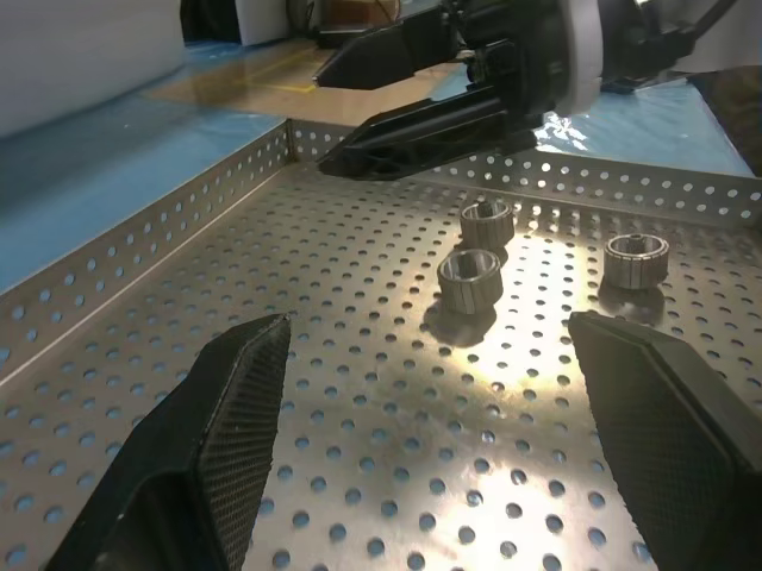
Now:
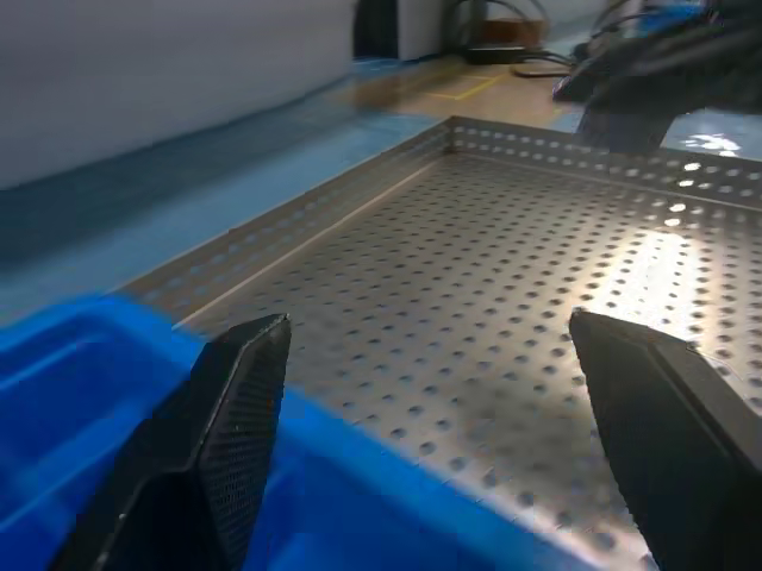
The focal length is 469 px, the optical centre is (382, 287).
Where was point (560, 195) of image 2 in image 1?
[415, 207]
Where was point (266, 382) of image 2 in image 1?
on the gripper
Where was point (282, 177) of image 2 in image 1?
[82, 208]
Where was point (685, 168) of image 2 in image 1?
[539, 169]
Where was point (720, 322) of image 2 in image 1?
hidden
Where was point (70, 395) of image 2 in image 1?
out of view
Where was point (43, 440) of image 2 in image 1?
out of view
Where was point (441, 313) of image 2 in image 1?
hidden
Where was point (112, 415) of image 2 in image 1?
out of view
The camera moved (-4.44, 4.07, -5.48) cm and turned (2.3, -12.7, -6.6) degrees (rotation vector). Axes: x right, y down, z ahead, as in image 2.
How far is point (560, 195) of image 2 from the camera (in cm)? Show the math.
In image 1: (415, 207)
Lens distortion: small
With the camera's turn undone = (415, 207) rotated by (-2.3, 12.7, 6.6) degrees = (531, 234)
Shift in y = 234 - 195 = 39 px
Pixels from centre = 234 - 287 = -53 px
Depth = (focal length · move down - pixels from centre · move ahead) / shift = (469 · 4.07 - (-53) · (-5.48)) / 39 = (1908.83 - 290.44) / 39 = 1618.39 / 39 = 41.5 cm
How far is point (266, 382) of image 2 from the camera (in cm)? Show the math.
In image 1: it moves with the camera, so can't triangulate
Estimated depth ≈ 8.8 cm
